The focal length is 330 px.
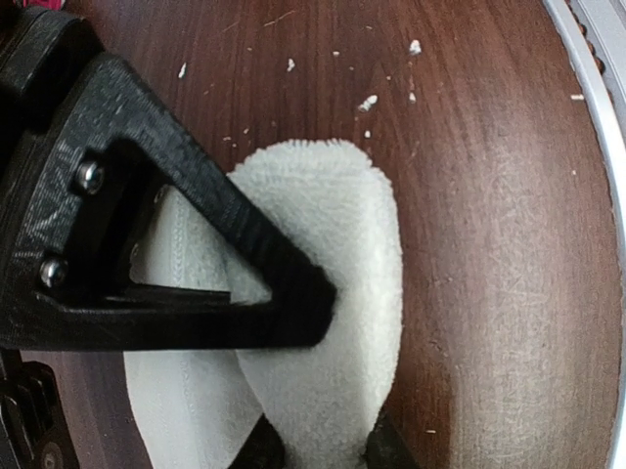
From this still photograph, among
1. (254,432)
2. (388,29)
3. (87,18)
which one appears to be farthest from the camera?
(87,18)

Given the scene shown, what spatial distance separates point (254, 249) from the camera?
69mm

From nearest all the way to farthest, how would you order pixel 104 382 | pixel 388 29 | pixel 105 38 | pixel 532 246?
pixel 532 246, pixel 388 29, pixel 104 382, pixel 105 38

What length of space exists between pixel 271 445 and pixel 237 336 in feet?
0.094

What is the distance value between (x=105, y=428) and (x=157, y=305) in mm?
152

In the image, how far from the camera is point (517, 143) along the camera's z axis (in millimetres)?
99

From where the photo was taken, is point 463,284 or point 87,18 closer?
point 463,284

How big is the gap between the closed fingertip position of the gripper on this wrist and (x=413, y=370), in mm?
33

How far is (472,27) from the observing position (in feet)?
0.350

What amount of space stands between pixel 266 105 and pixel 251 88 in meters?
0.013

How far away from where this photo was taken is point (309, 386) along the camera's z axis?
0.072 meters

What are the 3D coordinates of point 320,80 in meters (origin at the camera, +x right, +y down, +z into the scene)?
(0.000, -0.067, 0.123)

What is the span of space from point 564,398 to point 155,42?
26.8 cm

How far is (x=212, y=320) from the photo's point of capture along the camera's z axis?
0.066m

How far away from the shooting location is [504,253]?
3.84 inches

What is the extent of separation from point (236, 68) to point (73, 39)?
0.339 ft

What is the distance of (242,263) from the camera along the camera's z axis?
77mm

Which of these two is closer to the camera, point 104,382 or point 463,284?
point 463,284

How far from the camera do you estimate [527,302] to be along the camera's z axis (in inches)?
3.68

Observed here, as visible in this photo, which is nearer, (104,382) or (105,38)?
(104,382)

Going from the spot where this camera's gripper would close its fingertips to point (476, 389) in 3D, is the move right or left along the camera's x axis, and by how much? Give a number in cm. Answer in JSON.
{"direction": "right", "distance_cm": 5.1}

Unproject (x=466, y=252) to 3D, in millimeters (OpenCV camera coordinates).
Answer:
(48, 3, 101)

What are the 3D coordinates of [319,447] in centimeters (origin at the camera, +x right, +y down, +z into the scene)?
(0.0, 4.7, 6.7)

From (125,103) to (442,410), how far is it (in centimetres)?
12.4

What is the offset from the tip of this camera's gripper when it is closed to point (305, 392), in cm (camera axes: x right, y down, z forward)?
(-0.5, -1.8, -2.2)

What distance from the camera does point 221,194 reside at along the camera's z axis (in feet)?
0.212

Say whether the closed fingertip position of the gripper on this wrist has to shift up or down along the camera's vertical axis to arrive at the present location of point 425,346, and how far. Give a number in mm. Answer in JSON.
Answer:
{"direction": "up", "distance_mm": 19}
